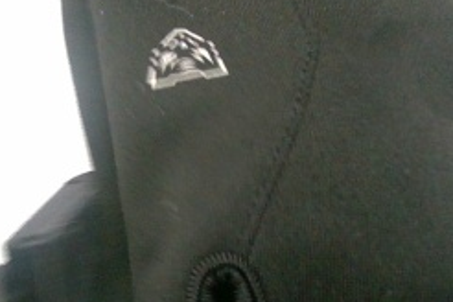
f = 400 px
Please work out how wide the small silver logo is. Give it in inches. Roughly 0.6 inches
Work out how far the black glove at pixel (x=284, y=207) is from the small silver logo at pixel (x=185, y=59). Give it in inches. Roughly 1.4 inches
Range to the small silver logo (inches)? Roughly 3.2 inches
